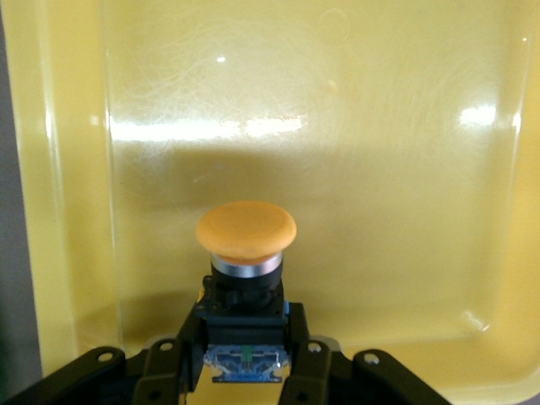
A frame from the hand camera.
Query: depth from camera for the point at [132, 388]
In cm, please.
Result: 10.4 centimetres
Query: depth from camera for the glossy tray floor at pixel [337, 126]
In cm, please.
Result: 16.7 centimetres
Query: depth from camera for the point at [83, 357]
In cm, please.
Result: 10.9 centimetres
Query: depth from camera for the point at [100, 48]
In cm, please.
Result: 14.4 centimetres
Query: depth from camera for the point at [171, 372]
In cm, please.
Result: 10.2 centimetres
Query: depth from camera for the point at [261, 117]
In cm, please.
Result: 16.1 centimetres
